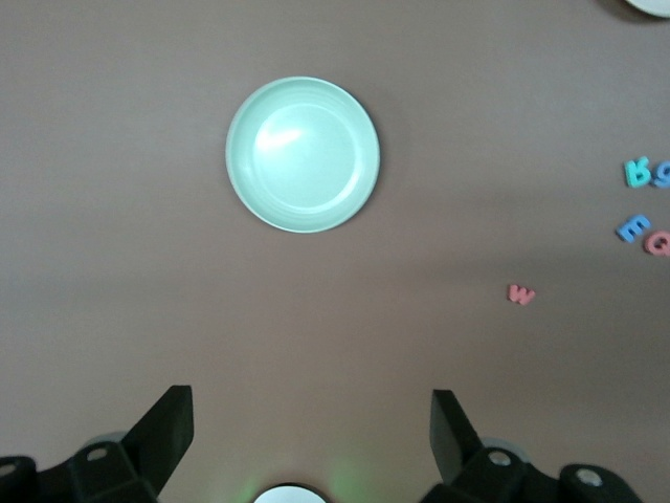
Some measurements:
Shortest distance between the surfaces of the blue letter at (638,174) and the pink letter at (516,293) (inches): 7.4
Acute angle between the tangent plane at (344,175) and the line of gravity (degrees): 82
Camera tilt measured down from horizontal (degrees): 76
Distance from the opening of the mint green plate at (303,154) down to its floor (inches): 0.8
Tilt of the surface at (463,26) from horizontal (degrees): 0
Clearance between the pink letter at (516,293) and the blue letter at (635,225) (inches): 5.3
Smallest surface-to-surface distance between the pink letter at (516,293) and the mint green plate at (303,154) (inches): 9.7
